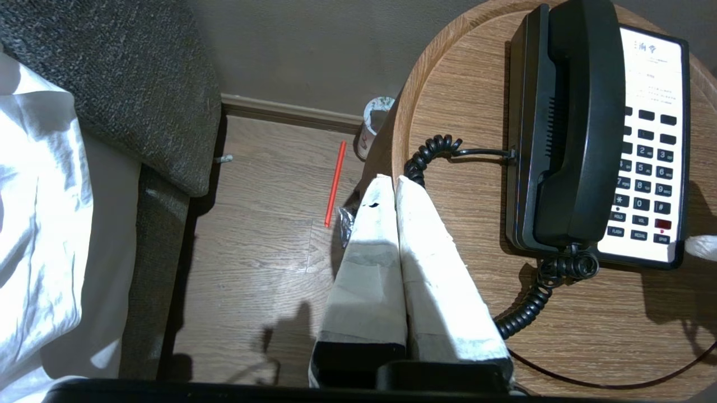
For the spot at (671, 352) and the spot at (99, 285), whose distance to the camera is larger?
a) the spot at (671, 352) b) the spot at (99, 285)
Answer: b
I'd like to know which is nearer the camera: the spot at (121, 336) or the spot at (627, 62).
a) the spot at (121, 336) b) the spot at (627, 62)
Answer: b
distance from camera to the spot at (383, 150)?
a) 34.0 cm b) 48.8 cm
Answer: a
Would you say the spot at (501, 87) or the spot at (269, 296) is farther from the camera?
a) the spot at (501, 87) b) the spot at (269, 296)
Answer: b
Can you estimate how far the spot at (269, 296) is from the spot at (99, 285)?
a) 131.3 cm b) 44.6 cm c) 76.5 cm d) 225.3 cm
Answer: b
